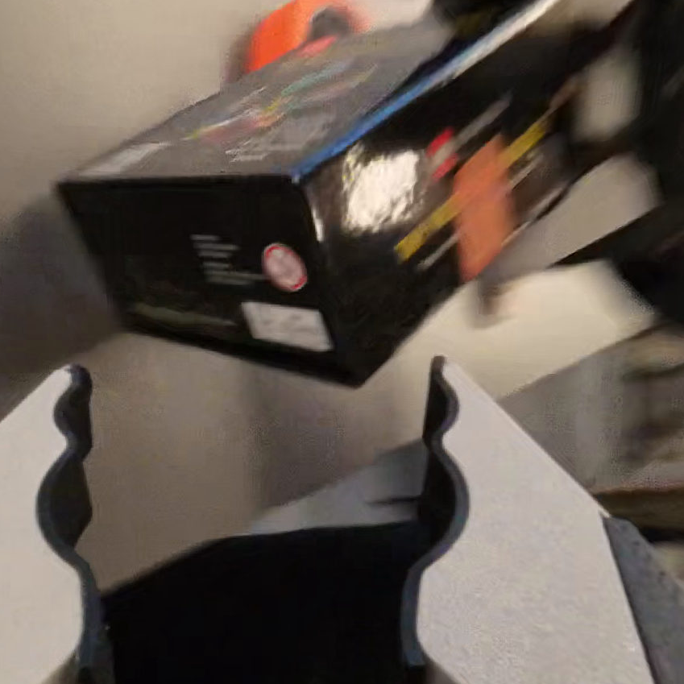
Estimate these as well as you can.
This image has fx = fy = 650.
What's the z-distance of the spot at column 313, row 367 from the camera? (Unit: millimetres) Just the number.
163
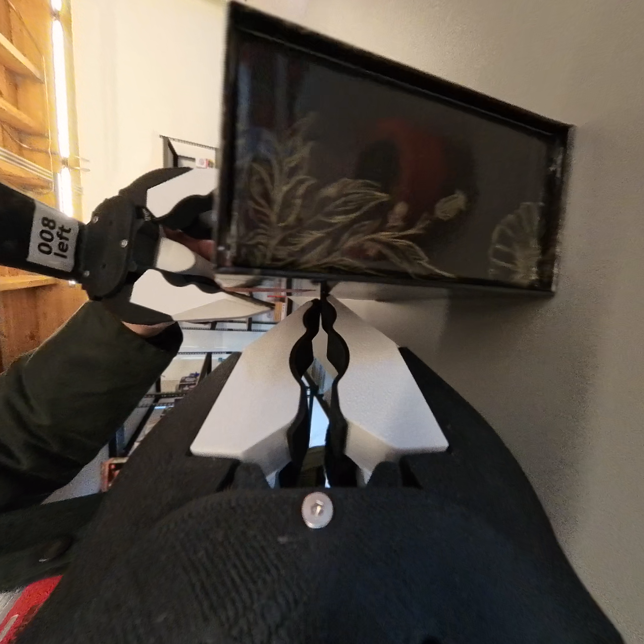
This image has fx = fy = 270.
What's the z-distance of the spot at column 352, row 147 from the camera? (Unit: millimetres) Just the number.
71
